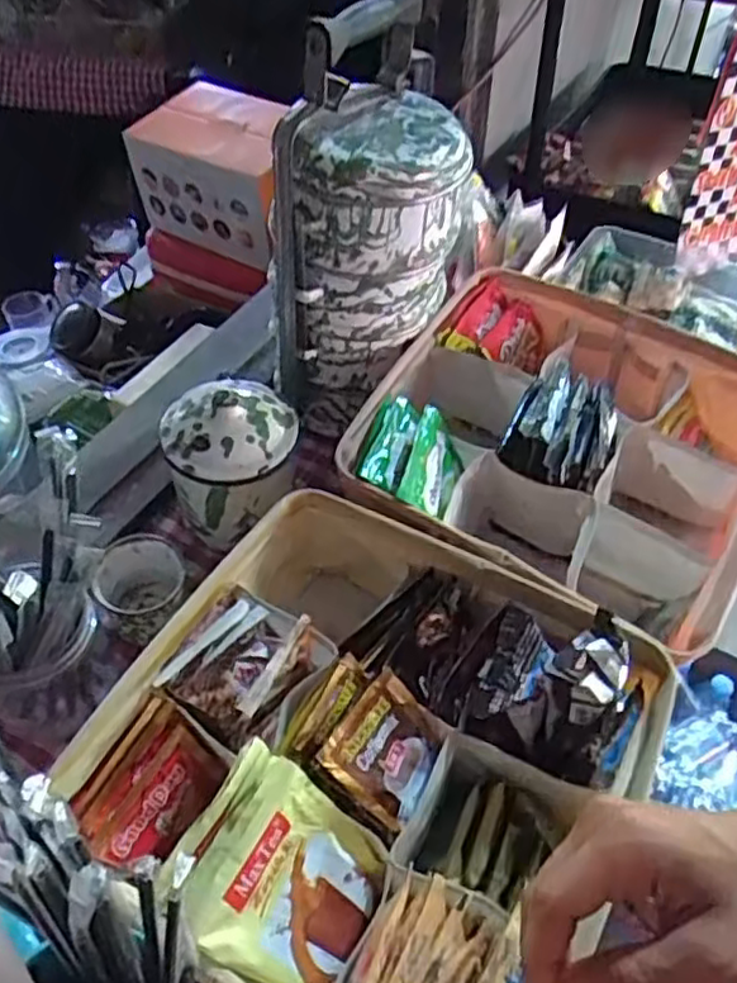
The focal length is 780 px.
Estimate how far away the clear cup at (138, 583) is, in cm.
59.7
